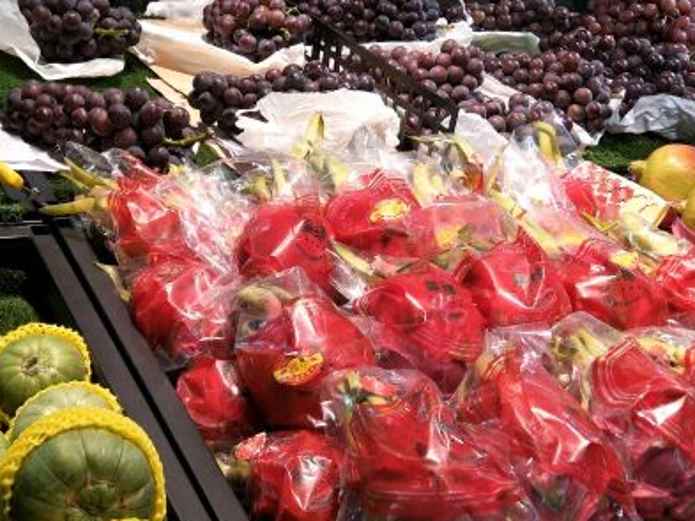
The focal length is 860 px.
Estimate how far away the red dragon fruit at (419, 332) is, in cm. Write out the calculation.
Edges: (366, 290), (462, 377)
Real size ≈ 10.1 cm
Size in the image = √((462 - 366)² + (377 - 290)²) = 130 px
Depth = focal length × real size / size in the image = 860 × 10.1 / 130 = 66.8 cm
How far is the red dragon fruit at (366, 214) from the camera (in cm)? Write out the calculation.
Edges: (324, 210), (418, 209)
Real size ≈ 8.8 cm
Size in the image = √((418 - 324)² + (210 - 209)²) = 94 px
Depth = focal length × real size / size in the image = 860 × 8.8 / 94 = 80.5 cm
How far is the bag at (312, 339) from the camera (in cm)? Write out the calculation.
Edges: (250, 280), (317, 427)
Real size ≈ 12.5 cm
Size in the image = √((317 - 250)² + (427 - 280)²) = 162 px
Depth = focal length × real size / size in the image = 860 × 12.5 / 162 = 66.4 cm
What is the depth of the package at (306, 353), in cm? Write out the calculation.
Edges: (251, 281), (317, 427)
Real size ≈ 12.4 cm
Size in the image = √((317 - 251)² + (427 - 281)²) = 160 px
Depth = focal length × real size / size in the image = 860 × 12.4 / 160 = 66.7 cm
